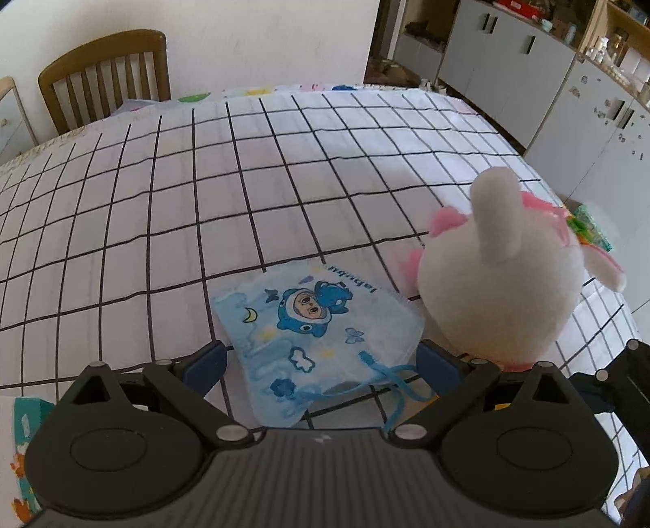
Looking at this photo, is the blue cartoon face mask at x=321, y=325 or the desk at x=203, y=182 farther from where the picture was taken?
desk
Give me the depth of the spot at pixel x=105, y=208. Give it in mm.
199
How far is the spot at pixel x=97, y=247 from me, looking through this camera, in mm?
180
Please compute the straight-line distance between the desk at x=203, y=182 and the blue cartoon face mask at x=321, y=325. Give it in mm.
150
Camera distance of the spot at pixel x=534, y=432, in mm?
48
